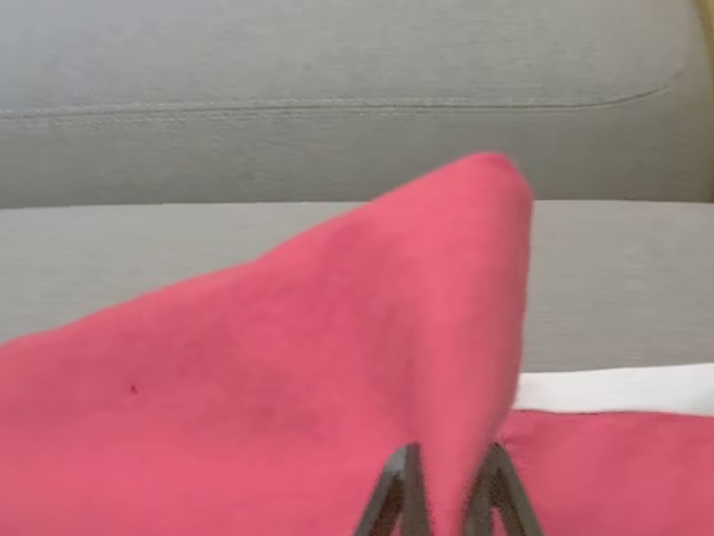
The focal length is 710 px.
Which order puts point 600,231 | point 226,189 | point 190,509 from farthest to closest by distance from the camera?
point 226,189, point 600,231, point 190,509

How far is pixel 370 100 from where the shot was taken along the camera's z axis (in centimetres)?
44.4

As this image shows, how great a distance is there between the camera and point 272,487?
0.17 metres

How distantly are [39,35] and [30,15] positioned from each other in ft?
0.10

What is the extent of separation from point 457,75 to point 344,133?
7.5 centimetres

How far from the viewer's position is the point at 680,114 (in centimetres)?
44.0

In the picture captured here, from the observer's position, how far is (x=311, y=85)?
45.7cm

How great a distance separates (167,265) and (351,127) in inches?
6.56

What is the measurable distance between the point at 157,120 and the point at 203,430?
0.32 m

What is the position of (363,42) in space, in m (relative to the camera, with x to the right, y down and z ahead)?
(0.006, -0.136, 0.473)

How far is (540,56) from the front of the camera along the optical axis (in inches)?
17.94

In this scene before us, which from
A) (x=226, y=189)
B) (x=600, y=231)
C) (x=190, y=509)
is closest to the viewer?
(x=190, y=509)

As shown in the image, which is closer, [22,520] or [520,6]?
[22,520]

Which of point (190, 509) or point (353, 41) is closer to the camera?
point (190, 509)

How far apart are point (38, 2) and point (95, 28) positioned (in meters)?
0.07

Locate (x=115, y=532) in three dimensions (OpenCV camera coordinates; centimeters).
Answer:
(-6.0, 6.6, 17.5)

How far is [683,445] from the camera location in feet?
0.61

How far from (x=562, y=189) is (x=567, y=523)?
0.975 feet

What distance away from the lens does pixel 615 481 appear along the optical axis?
0.18 metres

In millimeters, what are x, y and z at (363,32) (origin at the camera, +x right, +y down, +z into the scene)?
(6, -144, 479)

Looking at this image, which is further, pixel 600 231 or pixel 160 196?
pixel 160 196

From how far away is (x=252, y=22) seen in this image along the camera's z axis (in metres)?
0.50

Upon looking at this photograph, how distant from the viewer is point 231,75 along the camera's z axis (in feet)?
1.55
